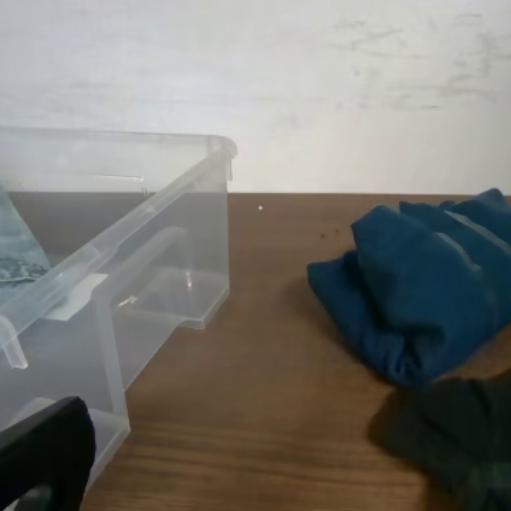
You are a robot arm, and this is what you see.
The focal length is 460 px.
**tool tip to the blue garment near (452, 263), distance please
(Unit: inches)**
9.1 inches

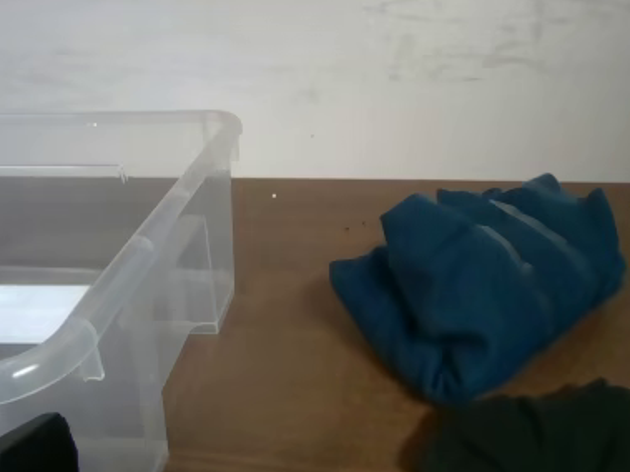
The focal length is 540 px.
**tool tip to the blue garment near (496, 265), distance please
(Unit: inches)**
9.1 inches

